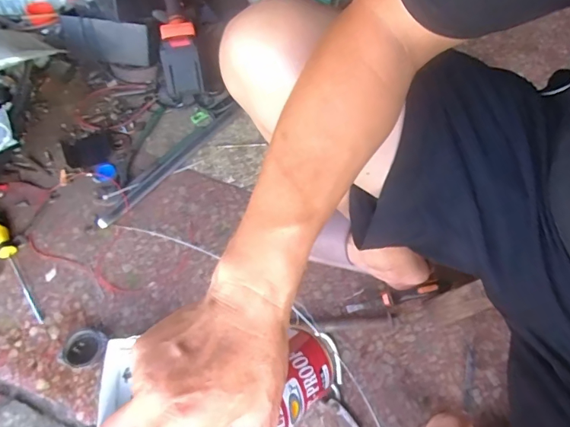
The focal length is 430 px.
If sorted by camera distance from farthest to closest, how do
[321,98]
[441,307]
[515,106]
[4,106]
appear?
1. [4,106]
2. [441,307]
3. [515,106]
4. [321,98]

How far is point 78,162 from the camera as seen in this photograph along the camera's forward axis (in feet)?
2.69

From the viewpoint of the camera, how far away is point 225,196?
2.599 feet

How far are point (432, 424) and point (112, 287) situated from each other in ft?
1.70

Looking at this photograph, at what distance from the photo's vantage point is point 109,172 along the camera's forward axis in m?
0.81

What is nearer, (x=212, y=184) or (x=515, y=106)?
(x=515, y=106)

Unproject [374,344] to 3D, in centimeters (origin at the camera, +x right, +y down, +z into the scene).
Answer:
(13.6, 19.8, 66.9)

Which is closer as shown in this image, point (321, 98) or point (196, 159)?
point (321, 98)

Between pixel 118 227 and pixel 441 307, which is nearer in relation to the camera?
pixel 441 307

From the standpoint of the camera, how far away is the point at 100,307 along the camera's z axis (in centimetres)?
70.8

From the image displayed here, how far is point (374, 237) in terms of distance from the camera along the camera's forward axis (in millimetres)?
459

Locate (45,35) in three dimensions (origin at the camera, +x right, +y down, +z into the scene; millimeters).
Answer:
(-527, -393, 939)

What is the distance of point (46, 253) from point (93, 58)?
0.41 m

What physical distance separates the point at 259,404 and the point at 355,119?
18.9 centimetres

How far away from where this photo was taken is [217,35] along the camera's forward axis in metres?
0.98

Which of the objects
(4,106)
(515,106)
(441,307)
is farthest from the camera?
(4,106)

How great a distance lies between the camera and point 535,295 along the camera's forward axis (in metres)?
0.37

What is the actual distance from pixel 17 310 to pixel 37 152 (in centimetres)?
30.9

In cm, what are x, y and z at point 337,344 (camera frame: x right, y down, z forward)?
(8.0, 19.9, 67.2)

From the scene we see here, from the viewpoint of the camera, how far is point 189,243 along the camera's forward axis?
2.426ft

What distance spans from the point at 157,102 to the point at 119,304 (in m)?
0.42

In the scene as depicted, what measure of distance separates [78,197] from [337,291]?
0.50m

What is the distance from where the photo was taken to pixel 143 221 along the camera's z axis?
0.77 meters
